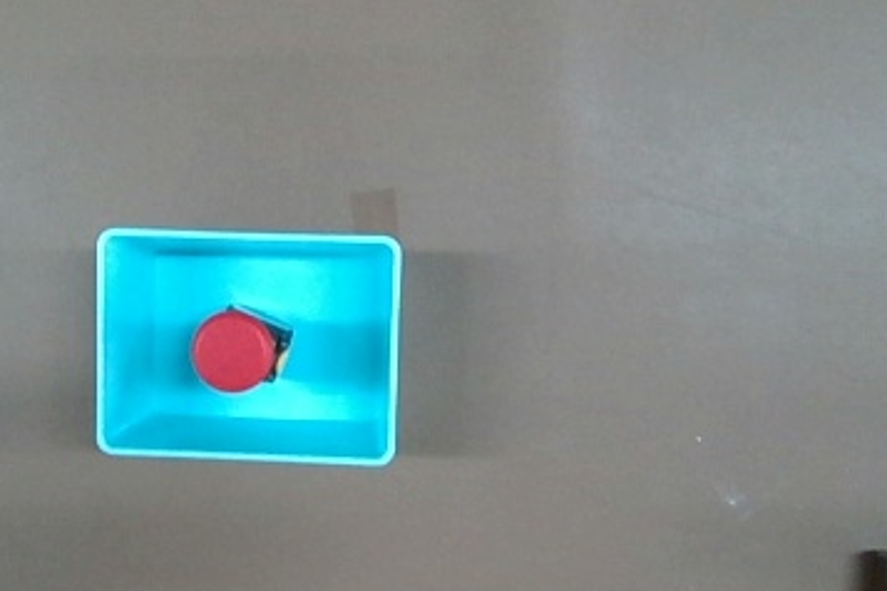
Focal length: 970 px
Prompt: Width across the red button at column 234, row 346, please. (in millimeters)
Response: 39

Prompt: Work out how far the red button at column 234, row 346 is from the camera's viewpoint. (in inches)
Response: 17.9

